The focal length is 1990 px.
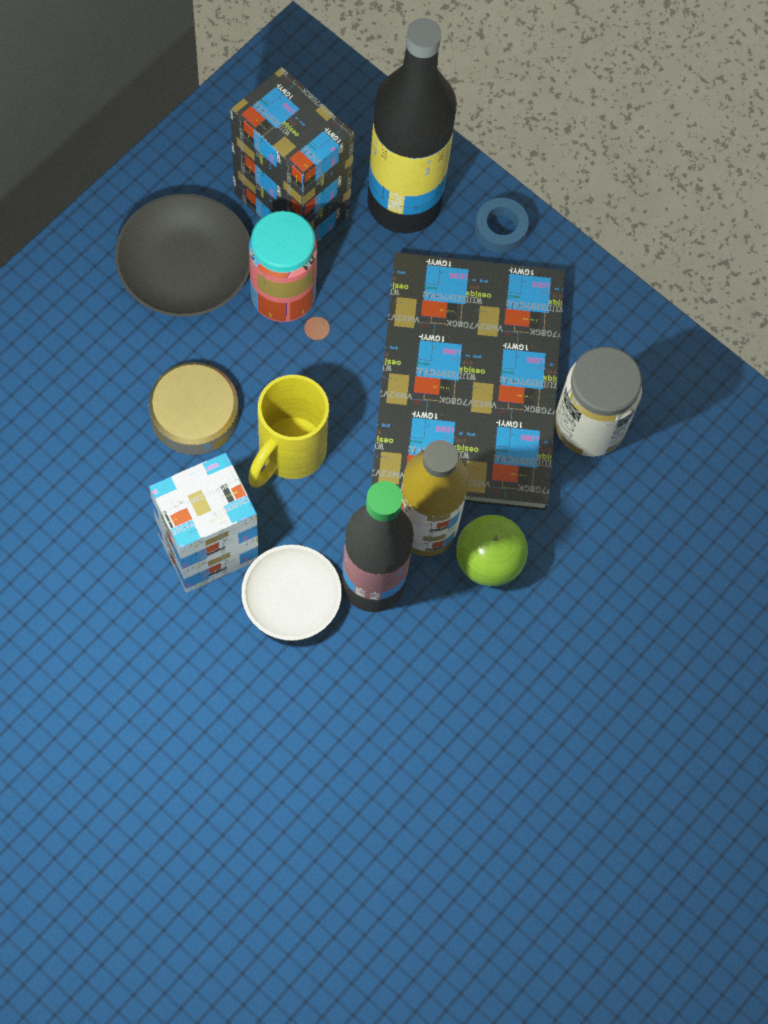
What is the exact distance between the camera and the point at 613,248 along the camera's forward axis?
2.995 m

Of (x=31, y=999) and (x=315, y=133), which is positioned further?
(x=315, y=133)

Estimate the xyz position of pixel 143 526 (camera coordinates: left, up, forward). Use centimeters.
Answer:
(22.8, -1.4, 188.7)

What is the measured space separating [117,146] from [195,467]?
0.766m

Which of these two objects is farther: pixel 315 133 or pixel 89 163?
pixel 89 163

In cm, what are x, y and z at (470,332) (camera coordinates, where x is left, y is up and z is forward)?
(-8.5, 17.6, 195.2)

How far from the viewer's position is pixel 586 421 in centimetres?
185.3

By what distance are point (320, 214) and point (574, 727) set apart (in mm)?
555

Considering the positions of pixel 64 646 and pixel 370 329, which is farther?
pixel 370 329

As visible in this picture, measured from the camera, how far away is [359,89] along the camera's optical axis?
2059mm

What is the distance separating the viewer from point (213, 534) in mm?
1752

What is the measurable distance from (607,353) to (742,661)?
1.038ft

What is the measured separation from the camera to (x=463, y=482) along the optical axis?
176.6cm

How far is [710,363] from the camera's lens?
1972 mm

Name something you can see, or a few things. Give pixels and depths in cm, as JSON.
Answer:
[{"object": "box", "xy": [205, 522], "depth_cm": 175.1}, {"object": "bottle", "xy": [377, 550], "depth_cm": 172.2}]

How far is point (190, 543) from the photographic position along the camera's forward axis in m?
1.745

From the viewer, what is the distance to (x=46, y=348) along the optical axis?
1.944 meters

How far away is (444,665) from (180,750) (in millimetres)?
256
